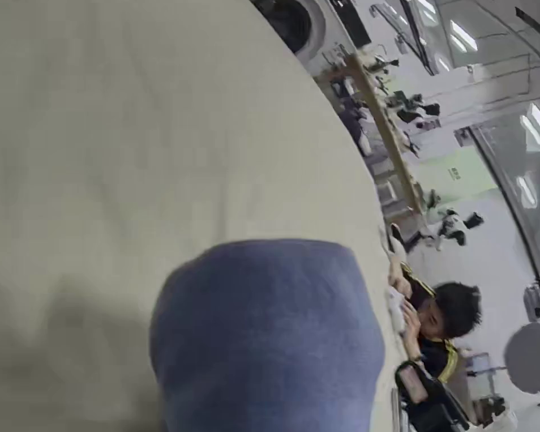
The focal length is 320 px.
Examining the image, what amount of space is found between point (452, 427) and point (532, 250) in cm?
953.7

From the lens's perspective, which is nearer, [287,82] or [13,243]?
[13,243]

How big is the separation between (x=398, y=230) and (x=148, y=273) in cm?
450.2

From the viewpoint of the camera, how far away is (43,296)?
0.135 metres

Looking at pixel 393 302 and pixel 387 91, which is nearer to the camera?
pixel 393 302

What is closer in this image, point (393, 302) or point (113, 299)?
point (113, 299)

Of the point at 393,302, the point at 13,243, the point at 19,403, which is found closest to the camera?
the point at 19,403

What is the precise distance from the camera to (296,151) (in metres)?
0.580

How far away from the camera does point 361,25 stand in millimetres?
1306

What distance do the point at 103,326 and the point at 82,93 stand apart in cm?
16.3

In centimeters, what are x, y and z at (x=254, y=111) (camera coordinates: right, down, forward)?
(-2.2, -15.7, 47.4)

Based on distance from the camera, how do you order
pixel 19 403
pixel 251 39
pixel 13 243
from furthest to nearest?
pixel 251 39, pixel 13 243, pixel 19 403

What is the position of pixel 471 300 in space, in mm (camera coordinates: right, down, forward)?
(742, 272, 1003)

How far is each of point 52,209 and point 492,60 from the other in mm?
8557

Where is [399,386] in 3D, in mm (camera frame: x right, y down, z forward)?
(149, 185, 306)

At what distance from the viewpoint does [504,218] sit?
24.470 feet

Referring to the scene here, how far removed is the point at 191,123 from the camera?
0.314 meters

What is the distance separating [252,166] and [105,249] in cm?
24.3

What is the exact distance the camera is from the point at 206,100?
355 mm

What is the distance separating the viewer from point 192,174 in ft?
0.939

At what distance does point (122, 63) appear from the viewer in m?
0.249

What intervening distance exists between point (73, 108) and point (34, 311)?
5.39 inches

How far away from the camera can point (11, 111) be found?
0.146 meters
